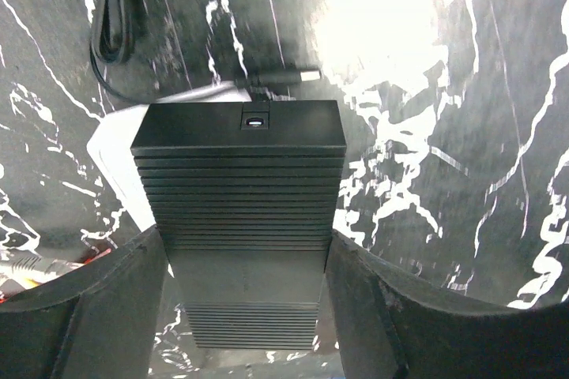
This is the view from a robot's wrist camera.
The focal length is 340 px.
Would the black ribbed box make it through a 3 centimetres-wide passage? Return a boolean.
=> false
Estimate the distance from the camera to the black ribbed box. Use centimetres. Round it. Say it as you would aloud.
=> ten centimetres
